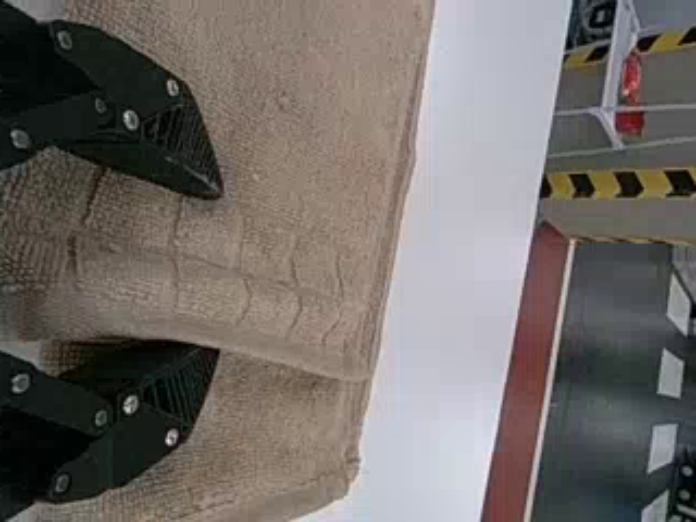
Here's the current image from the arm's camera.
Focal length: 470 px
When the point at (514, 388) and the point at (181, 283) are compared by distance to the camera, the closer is the point at (181, 283).
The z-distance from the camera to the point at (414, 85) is 0.30m.
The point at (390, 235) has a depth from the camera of 0.29m.
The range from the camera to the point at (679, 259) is 5.53m.
